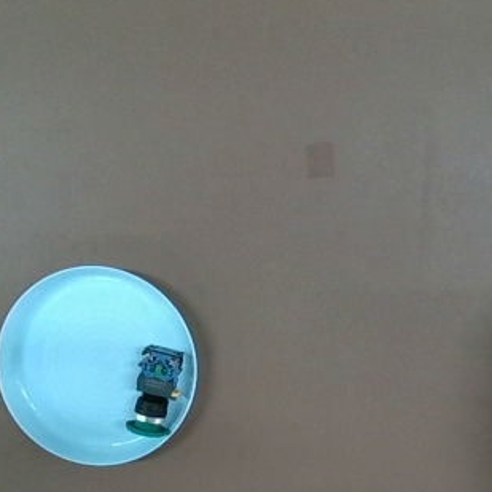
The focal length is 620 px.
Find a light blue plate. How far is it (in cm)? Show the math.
Position in the image: (77, 331)
Opposite edges: (96, 266), (96, 464)
Size in the image = 464 - 266 = 198 px
Physical size ~ 18.2 cm
Distance = focal length * physical size / size in the image = 620 * 18.2 / 198 = 57.0 cm
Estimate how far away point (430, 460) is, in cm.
57.4
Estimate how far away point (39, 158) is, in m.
0.551
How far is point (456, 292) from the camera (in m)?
0.552
